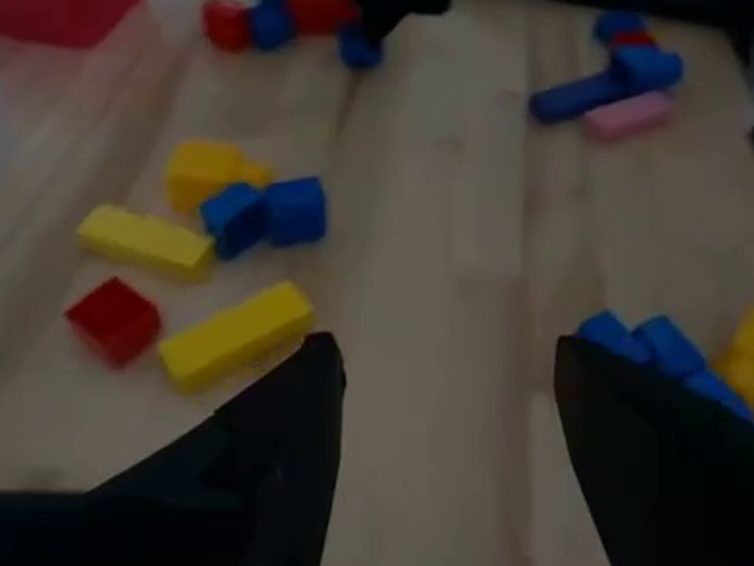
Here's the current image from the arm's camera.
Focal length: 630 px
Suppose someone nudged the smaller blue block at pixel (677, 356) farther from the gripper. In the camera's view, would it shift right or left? right
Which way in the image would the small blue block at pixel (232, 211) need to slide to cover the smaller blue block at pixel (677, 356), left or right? right
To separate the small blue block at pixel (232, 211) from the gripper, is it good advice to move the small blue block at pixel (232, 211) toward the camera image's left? yes
